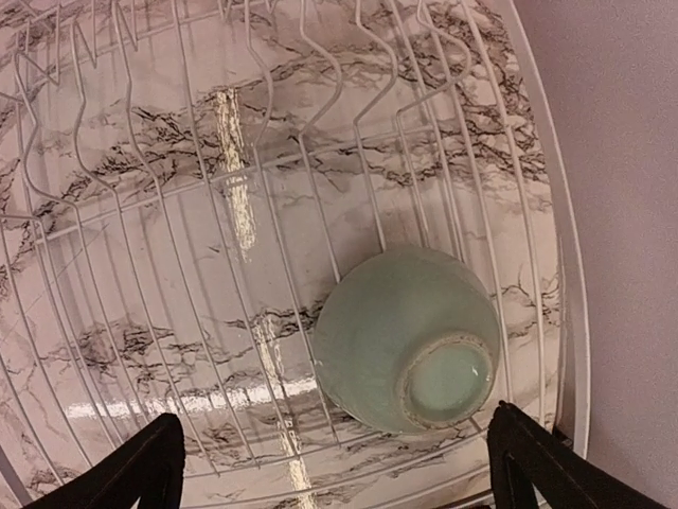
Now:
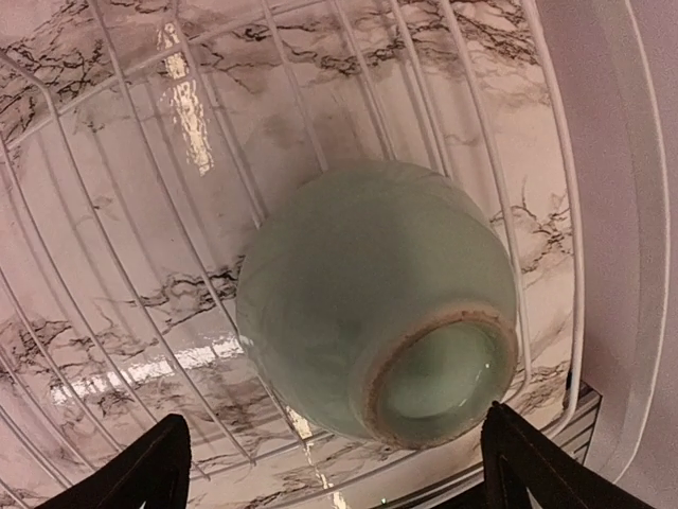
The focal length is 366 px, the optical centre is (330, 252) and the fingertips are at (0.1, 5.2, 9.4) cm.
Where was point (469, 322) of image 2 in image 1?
[464, 344]
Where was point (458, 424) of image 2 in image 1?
[456, 417]
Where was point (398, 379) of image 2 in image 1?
[421, 380]
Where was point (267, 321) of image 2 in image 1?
[342, 340]
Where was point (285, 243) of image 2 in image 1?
[356, 292]
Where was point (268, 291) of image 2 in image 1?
[345, 321]
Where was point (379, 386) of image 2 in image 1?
[410, 383]
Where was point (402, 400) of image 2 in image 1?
[423, 395]
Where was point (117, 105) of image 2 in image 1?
[244, 182]
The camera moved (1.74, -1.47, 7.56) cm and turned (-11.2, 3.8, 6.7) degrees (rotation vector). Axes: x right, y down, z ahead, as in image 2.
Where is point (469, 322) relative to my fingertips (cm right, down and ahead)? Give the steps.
In image 1: (464, 344)
Lens distortion: small
With the camera's turn undone = (464, 344) rotated by (11.2, -3.8, -6.7) degrees = (439, 256)
Shift in y = 256 - 322 = -66 px
Pixels from centre = 256 - 252 = 4 px
Depth = (focal length * move down - pixels from centre * move ahead) / shift = (366 * (-1.47) - 4 * 7.56) / (-66) = (-538.02 - 30.24) / (-66) = -568.26 / (-66) = 8.6 cm
Right of the camera ~ 3.5 cm
Down from the camera ~ 1.8 cm
From the fingertips = (right, down, depth) - fingertips = (3.5, 1.8, 8.6) - (0.1, 5.2, 9.4) = (3.4, -3.4, -0.8) cm
Between the fingers? no
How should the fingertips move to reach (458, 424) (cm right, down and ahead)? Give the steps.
In image 1: (456, 417)
Lens distortion: noticeable, but triangulation still works here
With the camera's turn undone = (456, 417) rotated by (11.2, -3.8, -6.7) degrees = (436, 322)
Shift in y = 322 - 424 = -102 px
Pixels from centre = 322 - 252 = 70 px
Depth = (focal length * move down - pixels from centre * move ahead) / shift = (366 * (-1.47) - 70 * 7.56) / (-102) = (-538.02 - 529.2) / (-102) = -1067.22 / (-102) = 10.5 cm
Right of the camera ~ 4.2 cm
Down from the camera ~ 5.6 cm
From the fingertips = (right, down, depth) - fingertips = (4.2, 5.6, 10.5) - (0.1, 5.2, 9.4) = (4.1, 0.4, 1.1) cm
Between the fingers? maybe
